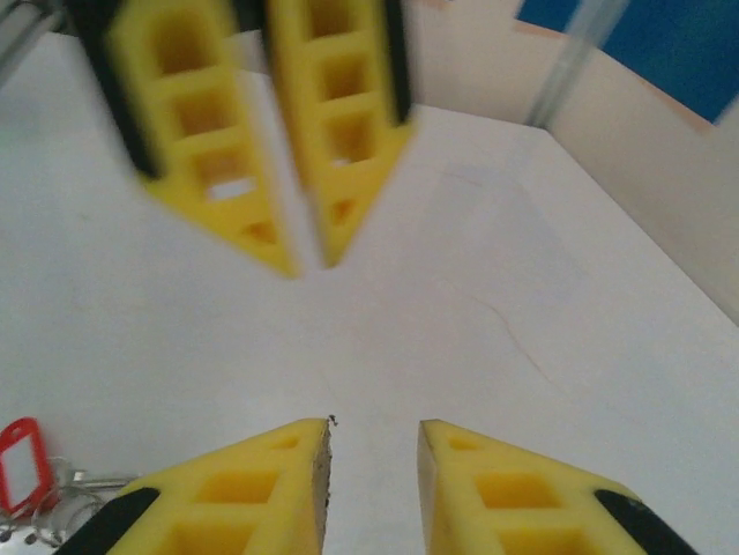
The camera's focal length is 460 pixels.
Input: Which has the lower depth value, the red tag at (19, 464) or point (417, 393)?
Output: The red tag at (19, 464).
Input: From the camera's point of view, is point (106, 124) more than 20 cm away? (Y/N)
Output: Y.
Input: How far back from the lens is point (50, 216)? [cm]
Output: 31.2 cm.
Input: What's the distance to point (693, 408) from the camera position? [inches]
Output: 14.0 in.
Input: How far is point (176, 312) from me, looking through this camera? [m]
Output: 0.285 m.
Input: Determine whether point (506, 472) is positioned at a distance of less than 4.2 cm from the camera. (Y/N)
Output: N.
